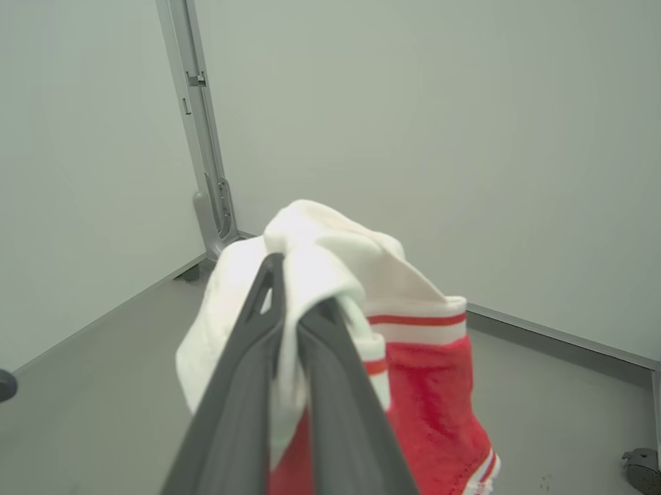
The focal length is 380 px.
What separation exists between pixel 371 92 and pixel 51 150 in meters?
0.582

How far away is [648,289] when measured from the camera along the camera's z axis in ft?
2.077

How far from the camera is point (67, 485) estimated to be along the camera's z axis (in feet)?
1.862

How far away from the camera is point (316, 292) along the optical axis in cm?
9.8

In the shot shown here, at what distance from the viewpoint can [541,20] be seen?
0.532m

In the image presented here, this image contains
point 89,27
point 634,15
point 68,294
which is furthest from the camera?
point 68,294

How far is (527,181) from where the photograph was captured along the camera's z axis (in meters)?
0.643

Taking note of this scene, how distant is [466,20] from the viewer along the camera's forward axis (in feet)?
1.877

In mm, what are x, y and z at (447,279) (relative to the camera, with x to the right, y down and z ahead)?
(231, 64, 805)

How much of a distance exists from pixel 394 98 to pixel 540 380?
1.867 feet

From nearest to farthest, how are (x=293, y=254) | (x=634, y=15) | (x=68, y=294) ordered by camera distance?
1. (x=293, y=254)
2. (x=634, y=15)
3. (x=68, y=294)

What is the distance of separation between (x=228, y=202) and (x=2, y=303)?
57.6 cm

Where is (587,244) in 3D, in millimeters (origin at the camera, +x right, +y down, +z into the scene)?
(399, -6, 645)

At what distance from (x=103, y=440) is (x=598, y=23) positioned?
98.3 centimetres

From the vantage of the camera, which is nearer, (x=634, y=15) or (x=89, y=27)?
(x=634, y=15)

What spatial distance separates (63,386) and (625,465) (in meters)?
0.985

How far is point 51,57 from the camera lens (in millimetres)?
557

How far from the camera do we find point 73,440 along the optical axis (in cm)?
63.3

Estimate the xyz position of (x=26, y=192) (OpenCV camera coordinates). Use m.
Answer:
(-0.526, -0.094, 0.586)

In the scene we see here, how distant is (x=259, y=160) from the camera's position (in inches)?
35.84

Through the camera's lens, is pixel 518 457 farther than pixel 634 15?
Yes

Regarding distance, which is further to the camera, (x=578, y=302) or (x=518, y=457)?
(x=578, y=302)

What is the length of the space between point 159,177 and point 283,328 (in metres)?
0.820
